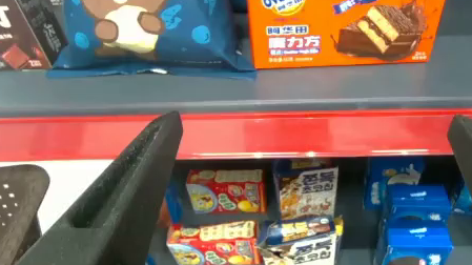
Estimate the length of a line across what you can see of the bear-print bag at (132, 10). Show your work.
Actual span: about 14.6 cm
Opposite edges: (62, 10), (230, 10)
Span in the image = 230 - 62 = 168 px
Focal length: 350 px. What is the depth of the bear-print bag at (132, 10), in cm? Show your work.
Distance = focal length * actual span / span in the image = 350 * 14.6 / 168 = 30.4 cm
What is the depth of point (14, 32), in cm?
32.0
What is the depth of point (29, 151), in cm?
31.0
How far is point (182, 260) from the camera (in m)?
0.617
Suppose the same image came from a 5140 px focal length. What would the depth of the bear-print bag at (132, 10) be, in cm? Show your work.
Distance = focal length * actual span / span in the image = 5140 * 14.6 / 168 = 446.7 cm
